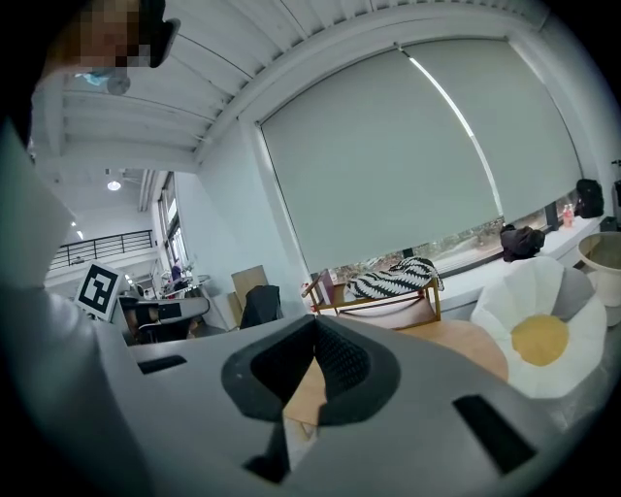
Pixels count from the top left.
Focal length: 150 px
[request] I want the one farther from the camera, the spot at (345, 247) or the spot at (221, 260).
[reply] The spot at (221, 260)
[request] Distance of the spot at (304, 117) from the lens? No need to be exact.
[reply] 116 centimetres
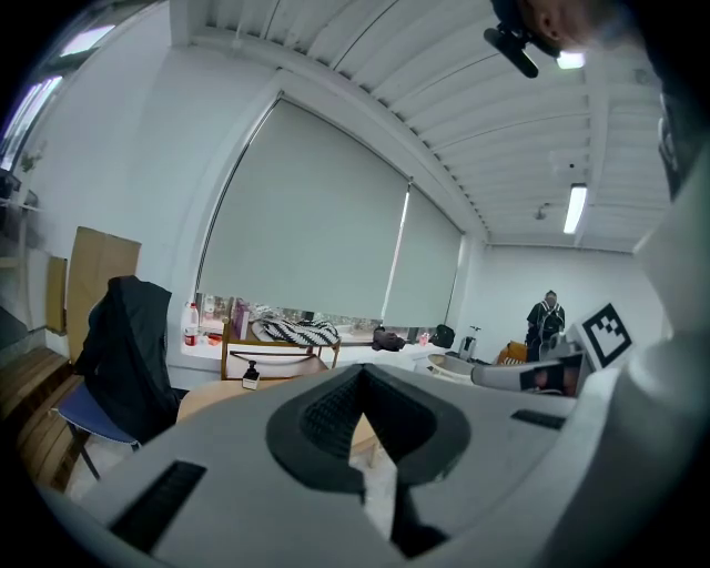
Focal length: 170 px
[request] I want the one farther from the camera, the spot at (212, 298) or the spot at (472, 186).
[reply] The spot at (472, 186)
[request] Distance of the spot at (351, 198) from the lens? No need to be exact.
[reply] 151 centimetres
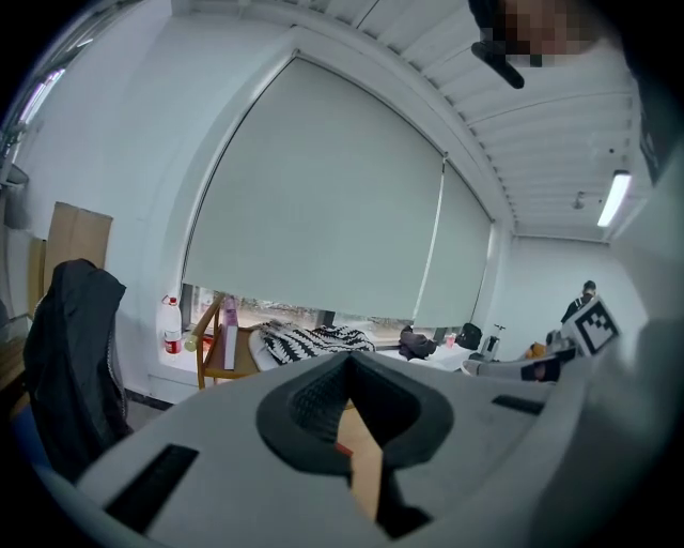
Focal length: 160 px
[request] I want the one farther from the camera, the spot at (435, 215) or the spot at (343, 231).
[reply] The spot at (435, 215)
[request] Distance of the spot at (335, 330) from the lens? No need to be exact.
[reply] 77 centimetres
